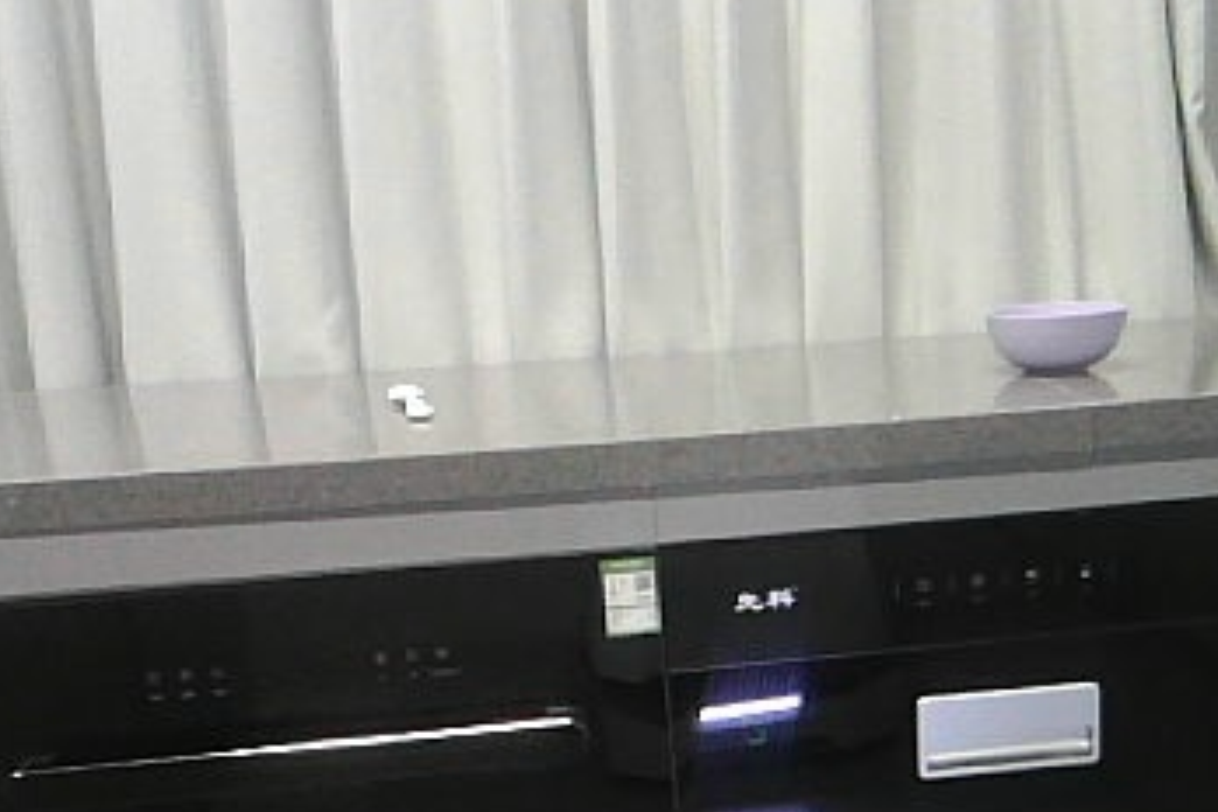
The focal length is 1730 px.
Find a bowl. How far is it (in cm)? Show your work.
Position in the image: (1051, 337)
Opposite edges: (992, 337), (1118, 337)
Span in the image = 1118 - 992 = 126 px
Real span: about 11.5 cm
Depth = focal length * real span / span in the image = 1730 * 11.5 / 126 = 157.9 cm
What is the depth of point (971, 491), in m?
1.45
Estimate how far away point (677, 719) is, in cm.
146.3
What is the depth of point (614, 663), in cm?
144.1
